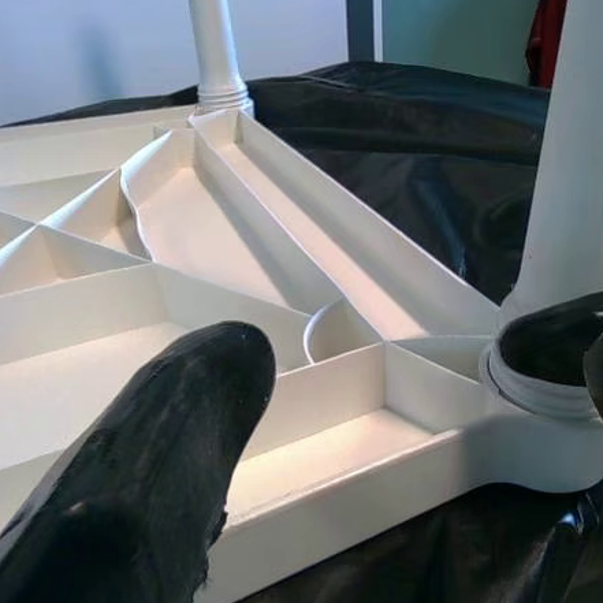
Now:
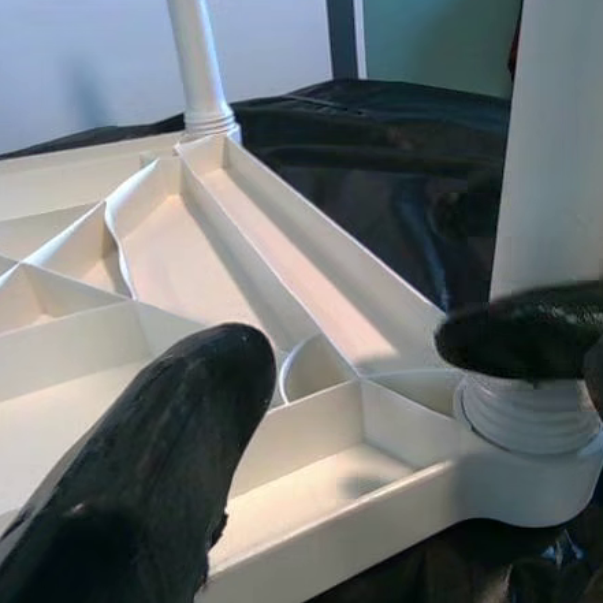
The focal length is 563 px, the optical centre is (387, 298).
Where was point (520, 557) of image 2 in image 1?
[543, 523]
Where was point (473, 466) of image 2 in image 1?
[498, 430]
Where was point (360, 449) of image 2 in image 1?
[380, 412]
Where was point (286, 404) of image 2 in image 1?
[310, 364]
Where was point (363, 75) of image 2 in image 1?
[379, 58]
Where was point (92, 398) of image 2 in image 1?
[110, 357]
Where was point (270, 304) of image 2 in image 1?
[289, 271]
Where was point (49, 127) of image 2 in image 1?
[62, 99]
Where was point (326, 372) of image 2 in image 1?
[349, 335]
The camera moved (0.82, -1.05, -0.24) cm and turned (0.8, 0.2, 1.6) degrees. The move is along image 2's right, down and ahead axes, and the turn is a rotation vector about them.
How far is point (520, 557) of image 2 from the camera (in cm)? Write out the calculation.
In image 1: (543, 523)
Lens distortion: small
Without the rotation = (543, 523) rotated by (-0.8, -0.2, -1.6) degrees = (548, 527)
Disparity in y = 527 - 557 = -30 px
Pixels from centre = 527 - 298 = 229 px
Depth = (focal length * move down - pixels from centre * move ahead) / disparity = (563 * (-1.05) - 229 * (-0.24)) / (-30) = (-591.15 - (-54.96)) / (-30) = -536.19 / (-30) = 17.9 cm
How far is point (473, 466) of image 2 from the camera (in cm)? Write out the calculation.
In image 1: (498, 430)
Lens distortion: small
Without the rotation = (498, 430) rotated by (-0.8, -0.2, -1.6) degrees = (500, 435)
Disparity in y = 435 - 466 = -31 px
Pixels from centre = 435 - 298 = 137 px
Depth = (focal length * move down - pixels from centre * move ahead) / disparity = (563 * (-1.05) - 137 * (-0.24)) / (-31) = (-591.15 - (-32.88)) / (-31) = -558.27 / (-31) = 18.0 cm
